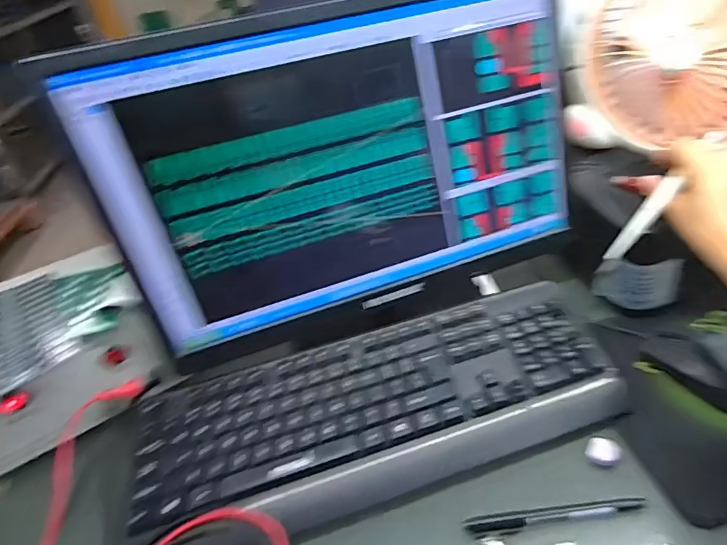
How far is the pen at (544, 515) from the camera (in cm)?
36.7
